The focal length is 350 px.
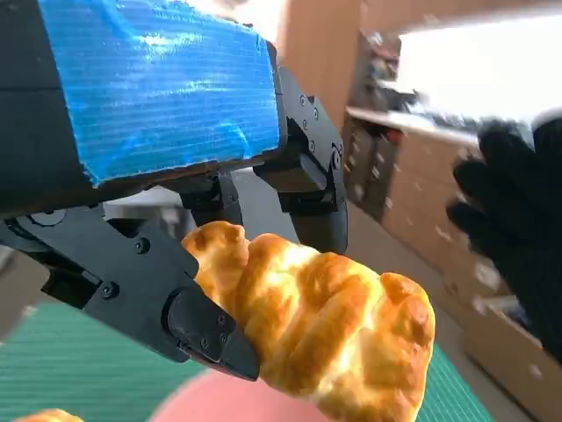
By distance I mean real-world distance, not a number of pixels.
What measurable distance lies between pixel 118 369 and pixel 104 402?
0.04 metres

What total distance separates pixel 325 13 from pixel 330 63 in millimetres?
414

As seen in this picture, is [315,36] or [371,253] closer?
[371,253]

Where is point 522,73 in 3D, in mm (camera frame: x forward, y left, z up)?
(1957, -1390, 801)

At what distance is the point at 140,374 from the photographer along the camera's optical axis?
15.71 inches

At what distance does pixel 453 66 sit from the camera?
240.9 centimetres

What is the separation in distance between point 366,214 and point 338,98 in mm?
1191

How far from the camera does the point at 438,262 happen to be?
2.10 metres

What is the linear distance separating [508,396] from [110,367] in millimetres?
1527

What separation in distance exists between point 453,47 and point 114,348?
2.77 m

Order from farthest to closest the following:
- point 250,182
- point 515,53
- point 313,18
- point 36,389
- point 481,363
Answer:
point 313,18 → point 515,53 → point 481,363 → point 250,182 → point 36,389

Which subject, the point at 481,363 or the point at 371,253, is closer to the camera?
the point at 481,363

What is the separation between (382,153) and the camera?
2604 millimetres

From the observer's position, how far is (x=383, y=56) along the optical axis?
10.073 ft

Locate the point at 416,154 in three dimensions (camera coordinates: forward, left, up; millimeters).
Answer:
(2285, -910, 391)

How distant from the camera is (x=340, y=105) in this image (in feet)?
10.86

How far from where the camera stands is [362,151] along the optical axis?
282.8cm

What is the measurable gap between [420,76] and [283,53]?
1.14 metres

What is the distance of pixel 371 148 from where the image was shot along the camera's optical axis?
2723 millimetres

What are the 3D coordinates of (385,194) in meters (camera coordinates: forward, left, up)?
(2.565, -0.789, 0.137)

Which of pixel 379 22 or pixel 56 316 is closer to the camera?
pixel 56 316

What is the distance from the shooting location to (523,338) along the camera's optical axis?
1263mm

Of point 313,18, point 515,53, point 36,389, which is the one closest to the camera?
point 36,389
